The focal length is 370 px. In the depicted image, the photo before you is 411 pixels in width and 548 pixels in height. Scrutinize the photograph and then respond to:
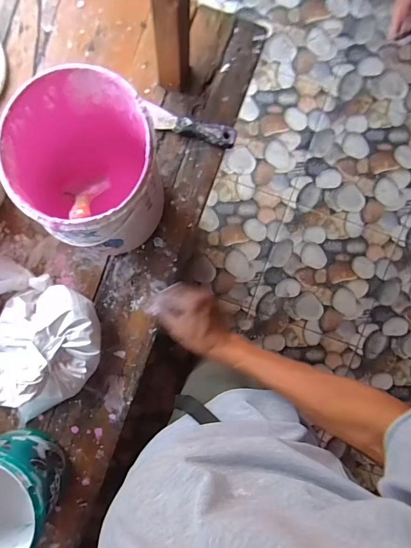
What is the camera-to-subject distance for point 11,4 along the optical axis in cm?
67.4

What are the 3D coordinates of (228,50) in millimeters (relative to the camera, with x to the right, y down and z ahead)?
(30, -347, 680)

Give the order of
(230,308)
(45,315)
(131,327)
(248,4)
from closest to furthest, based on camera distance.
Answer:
(45,315), (131,327), (230,308), (248,4)

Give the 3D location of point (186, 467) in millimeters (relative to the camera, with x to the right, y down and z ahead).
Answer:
(-18, 184, 321)

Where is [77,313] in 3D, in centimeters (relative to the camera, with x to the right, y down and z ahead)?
(-19.3, 6.5, 53.6)

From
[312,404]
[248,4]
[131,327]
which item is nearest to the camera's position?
[312,404]

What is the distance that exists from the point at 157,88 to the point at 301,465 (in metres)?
0.604

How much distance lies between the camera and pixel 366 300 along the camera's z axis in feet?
4.593

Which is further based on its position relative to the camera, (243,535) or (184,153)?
(184,153)

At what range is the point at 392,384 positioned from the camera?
1.368 metres

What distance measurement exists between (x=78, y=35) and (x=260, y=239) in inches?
34.95

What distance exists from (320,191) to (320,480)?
1243 mm

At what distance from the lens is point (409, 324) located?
4.581 ft

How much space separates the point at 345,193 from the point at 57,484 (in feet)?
4.274

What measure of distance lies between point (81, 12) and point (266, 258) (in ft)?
3.004

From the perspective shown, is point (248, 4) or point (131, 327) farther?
point (248, 4)

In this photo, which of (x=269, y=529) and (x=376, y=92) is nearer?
(x=269, y=529)

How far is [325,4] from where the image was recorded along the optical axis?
5.095ft

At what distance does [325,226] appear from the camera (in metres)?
1.428

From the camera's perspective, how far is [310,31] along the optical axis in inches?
59.97

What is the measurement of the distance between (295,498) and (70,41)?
2.424ft

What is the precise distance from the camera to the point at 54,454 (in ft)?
1.758

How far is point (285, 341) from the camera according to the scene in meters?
1.367
